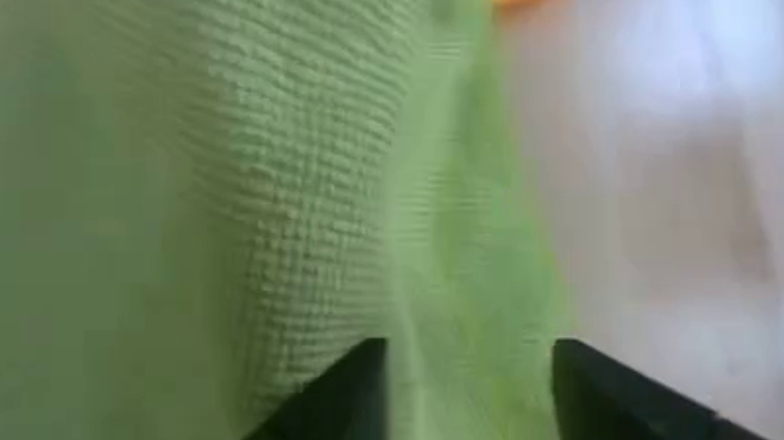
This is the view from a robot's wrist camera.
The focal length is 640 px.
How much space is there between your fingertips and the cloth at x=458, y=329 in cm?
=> 3.5
